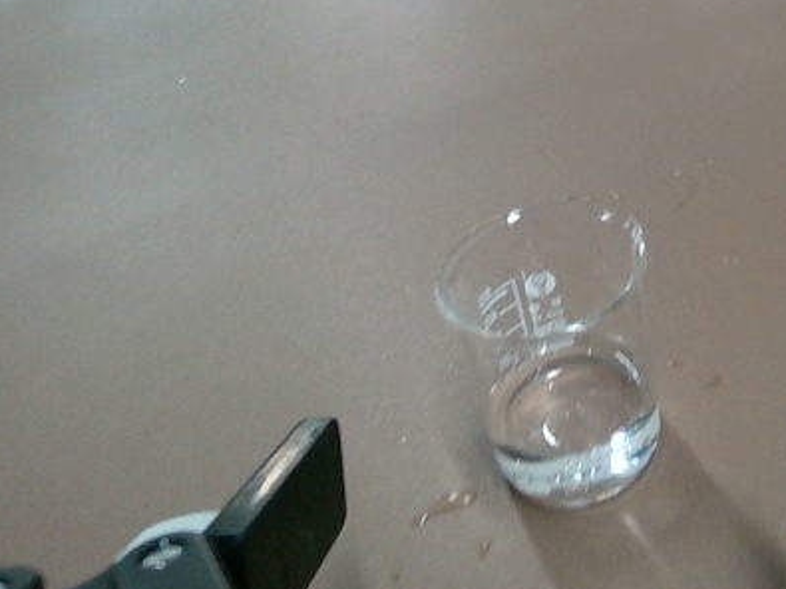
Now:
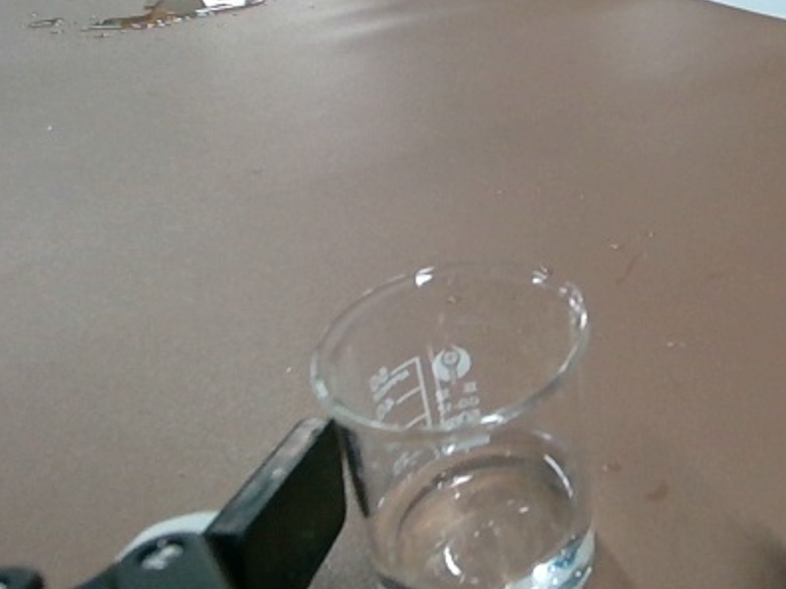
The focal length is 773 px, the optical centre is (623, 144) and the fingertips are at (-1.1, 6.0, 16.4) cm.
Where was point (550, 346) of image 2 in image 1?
[618, 268]
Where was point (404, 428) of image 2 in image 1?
[506, 335]
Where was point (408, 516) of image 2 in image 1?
[514, 400]
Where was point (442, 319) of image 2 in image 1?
[531, 248]
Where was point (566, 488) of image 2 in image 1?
[635, 379]
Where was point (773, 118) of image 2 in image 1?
out of view
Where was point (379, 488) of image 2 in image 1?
[490, 379]
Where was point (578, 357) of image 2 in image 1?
[638, 279]
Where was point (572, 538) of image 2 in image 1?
[641, 416]
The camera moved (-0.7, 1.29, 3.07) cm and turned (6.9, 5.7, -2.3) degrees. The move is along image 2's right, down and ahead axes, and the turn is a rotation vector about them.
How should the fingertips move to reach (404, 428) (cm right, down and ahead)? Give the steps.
Match in image 1: (506, 335)
Lens distortion: small
Without the rotation = (506, 335) rotated by (-6.9, -5.7, 2.3) degrees = (410, 436)
Parallax in y = 436 − 428 = 8 px, too small to triangulate
Depth by eye ≈ 14.9 cm
Right of the camera = (x − centre x) × depth ÷ focal length = (404 − 623) × 14.9 ÷ 773 = -4.2 cm
Down from the camera = (y − centre y) × depth ÷ focal length = (428 − 144) × 14.9 ÷ 773 = 5.5 cm
From the fingertips = (right, down, depth) − fingertips = (-4.2, 5.5, 14.9) − (-1.1, 6.0, 16.4) = (-3.1, -0.5, -1.5) cm
Would closing now pinch that exact spot? maybe
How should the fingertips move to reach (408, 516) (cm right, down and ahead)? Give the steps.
Match in image 1: (514, 400)
Lens distortion: small
Without the rotation = (514, 400) rotated by (-6.9, -5.7, 2.3) degrees = (414, 508)
Parallax in y = 508 − 516 = -8 px, too small to triangulate
Depth by eye ≈ 15.4 cm
Right of the camera = (x − centre x) × depth ÷ focal length = (408 − 623) × 15.4 ÷ 773 = -4.3 cm
Down from the camera = (y − centre y) × depth ÷ focal length = (516 − 144) × 15.4 ÷ 773 = 7.4 cm
From the fingertips = (right, down, depth) − fingertips = (-4.3, 7.4, 15.4) − (-1.1, 6.0, 16.4) = (-3.2, 1.4, -1.0) cm
Would closing now pinch that exact spot? maybe
